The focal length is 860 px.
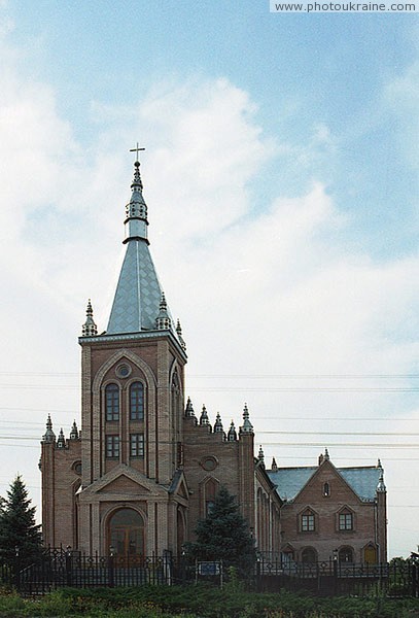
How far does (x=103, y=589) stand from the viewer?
2519 cm

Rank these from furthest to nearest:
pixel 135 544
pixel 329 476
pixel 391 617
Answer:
pixel 329 476 → pixel 135 544 → pixel 391 617

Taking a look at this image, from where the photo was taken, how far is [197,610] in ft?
74.4

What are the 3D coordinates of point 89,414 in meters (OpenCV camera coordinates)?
(-5.77, 5.06, 41.03)

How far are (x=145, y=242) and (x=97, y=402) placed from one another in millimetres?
8971

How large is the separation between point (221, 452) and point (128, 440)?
17.6 feet

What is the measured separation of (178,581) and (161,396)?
1286cm

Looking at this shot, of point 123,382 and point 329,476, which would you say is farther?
point 329,476

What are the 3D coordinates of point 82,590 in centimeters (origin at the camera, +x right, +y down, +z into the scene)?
(-368, 819, 2491)

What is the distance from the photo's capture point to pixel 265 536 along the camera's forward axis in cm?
4966

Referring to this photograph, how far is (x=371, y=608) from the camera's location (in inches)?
845

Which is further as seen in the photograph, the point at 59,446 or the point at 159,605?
the point at 59,446

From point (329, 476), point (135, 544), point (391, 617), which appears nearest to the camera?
point (391, 617)

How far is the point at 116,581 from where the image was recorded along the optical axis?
2936 cm

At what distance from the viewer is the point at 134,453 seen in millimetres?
40094

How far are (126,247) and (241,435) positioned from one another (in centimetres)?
1129

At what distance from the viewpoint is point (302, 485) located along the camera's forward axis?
60.7m

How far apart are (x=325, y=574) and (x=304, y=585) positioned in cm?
88

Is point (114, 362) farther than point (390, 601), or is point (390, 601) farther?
point (114, 362)

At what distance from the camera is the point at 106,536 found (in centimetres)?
3909

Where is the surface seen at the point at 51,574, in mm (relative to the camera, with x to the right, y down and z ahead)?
(-5320, 8954, 28922)

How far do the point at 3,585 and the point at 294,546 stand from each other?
3256 centimetres

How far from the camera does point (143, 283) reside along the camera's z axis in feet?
141
